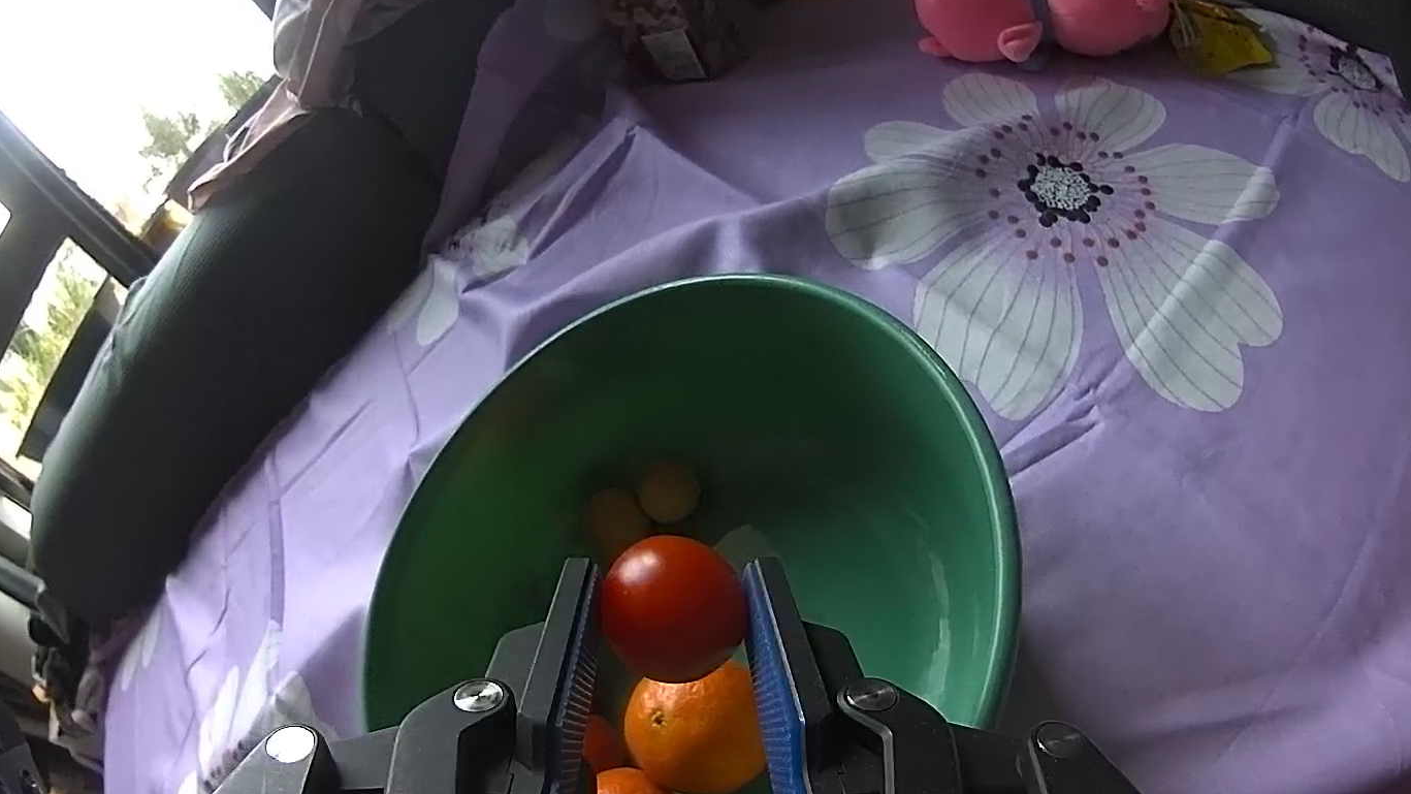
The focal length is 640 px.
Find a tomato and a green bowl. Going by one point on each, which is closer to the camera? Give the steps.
Tomato: at (672, 601), depth ≈ 10.7 cm
Green bowl: at (838, 447), depth ≈ 20.8 cm
Compare the depths: 10.7 < 20.8
Closer: tomato
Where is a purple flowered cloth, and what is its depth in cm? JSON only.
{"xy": [1217, 313], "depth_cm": 18.2}
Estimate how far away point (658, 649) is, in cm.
10.7
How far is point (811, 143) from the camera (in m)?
0.359
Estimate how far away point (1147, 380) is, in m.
0.186
